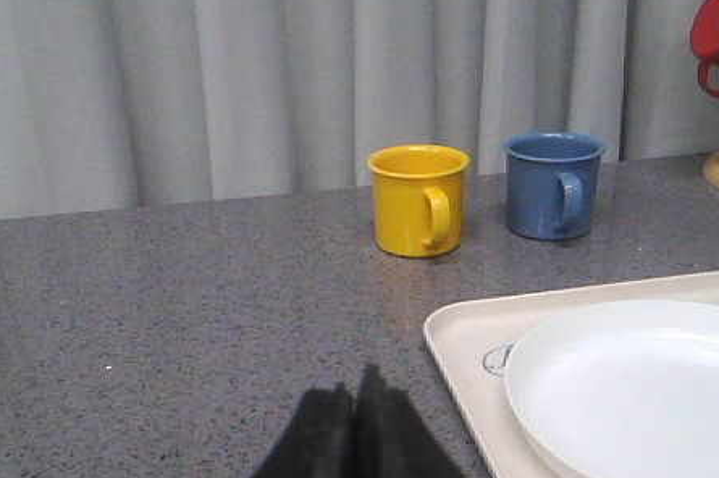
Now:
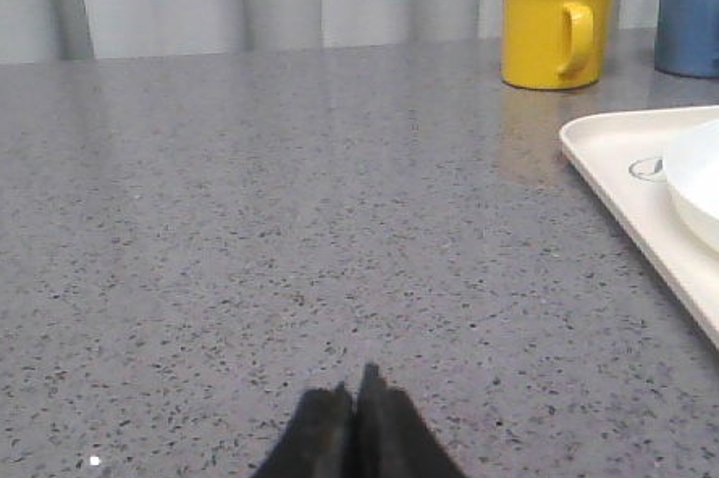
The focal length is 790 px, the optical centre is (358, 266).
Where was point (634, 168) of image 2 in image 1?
[486, 360]
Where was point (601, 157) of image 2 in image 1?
[458, 347]
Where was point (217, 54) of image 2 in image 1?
[109, 210]
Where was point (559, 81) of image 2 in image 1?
[425, 251]
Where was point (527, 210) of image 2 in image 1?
hidden
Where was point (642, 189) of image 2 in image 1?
[491, 388]
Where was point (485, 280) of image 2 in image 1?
out of view
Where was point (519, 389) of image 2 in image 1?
out of view
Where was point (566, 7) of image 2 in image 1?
[426, 193]
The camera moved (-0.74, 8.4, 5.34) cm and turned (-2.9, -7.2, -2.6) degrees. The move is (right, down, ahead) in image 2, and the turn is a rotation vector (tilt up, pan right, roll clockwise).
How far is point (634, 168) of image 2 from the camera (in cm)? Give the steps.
Match in image 1: (486, 360)
Lens distortion: small
Corrected for the turn = (486, 360) rotated by (2.9, 7.2, 2.6) degrees = (586, 330)
Parallax in y = 330 - 168 = 162 px
Pixels from centre = 330 - 266 = 64 px
Depth = (focal length × move down - pixels from centre × move ahead) / parallax = (790 × 8.4 - 64 × 5.34) / 162 = (6636 - 341.76) / 162 = 6294.24 / 162 = 38.9 cm
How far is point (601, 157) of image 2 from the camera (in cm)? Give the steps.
Match in image 1: (458, 347)
Lens distortion: small
Corrected for the turn = (458, 347) rotated by (2.9, 7.2, 2.6) degrees = (557, 315)
Parallax in y = 315 - 157 = 158 px
Pixels from centre = 315 - 266 = 49 px
Depth = (focal length × move down - pixels from centre × move ahead) / parallax = (790 × 8.4 - 49 × 5.34) / 158 = (6636 - 261.66) / 158 = 6374.34 / 158 = 40.3 cm
